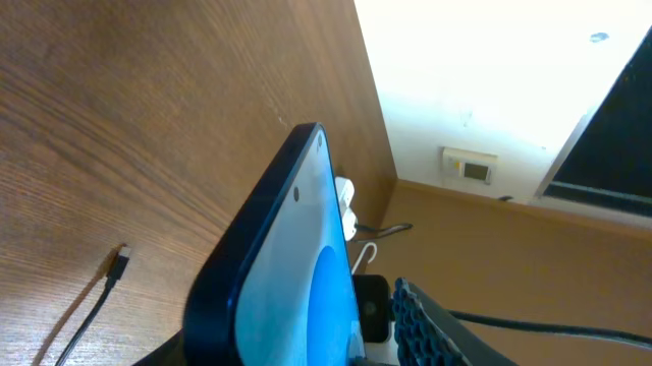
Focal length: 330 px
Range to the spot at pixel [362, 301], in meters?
0.225
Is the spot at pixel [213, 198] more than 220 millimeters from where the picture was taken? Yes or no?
yes
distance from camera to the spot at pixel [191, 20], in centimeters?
27.6
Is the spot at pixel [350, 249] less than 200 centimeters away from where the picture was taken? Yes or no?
yes
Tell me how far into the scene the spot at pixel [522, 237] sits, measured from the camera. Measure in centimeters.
87.9
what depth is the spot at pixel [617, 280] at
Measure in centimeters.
77.9
